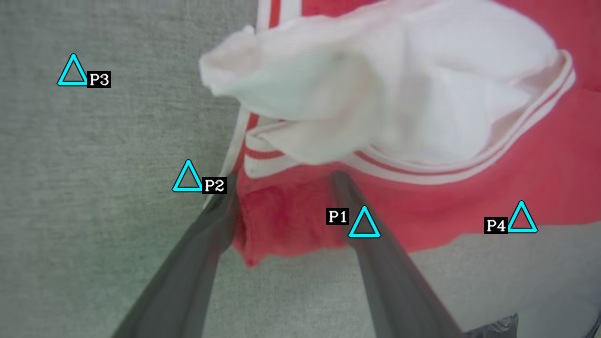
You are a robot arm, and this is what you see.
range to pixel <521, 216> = 14.1 centimeters
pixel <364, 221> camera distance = 7.7 centimeters
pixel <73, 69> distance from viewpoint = 7.2 centimeters
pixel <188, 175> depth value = 8.7 centimeters
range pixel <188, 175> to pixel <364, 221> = 6.6 centimeters
